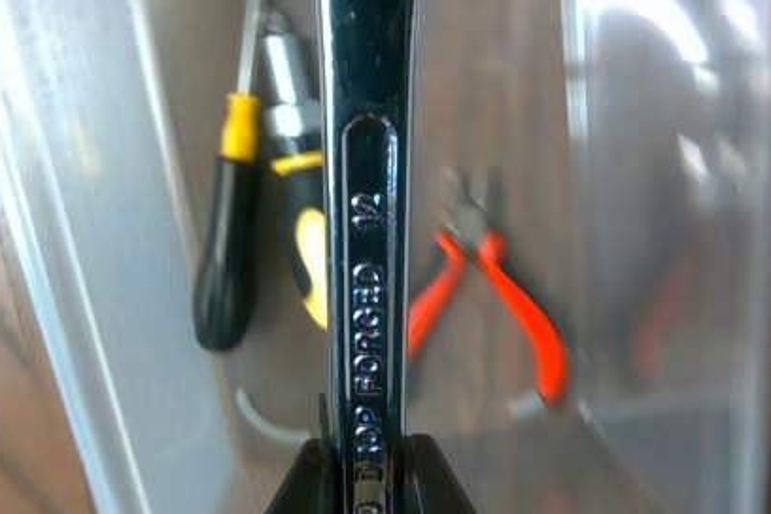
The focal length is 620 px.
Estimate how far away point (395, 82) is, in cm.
6.7
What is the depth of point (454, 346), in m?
0.272
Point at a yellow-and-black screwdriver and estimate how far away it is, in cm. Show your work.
Position in the image: (293, 116)
Endpoints: (288, 24), (300, 296)
Size in pixels = sqrt((300 - 288)^2 + (296 - 24)^2) = 272 px
Physical size: about 10.7 cm
Depth = focal length * physical size / size in pixels = 620 * 10.7 / 272 = 24.4 cm
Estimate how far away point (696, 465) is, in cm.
29.5
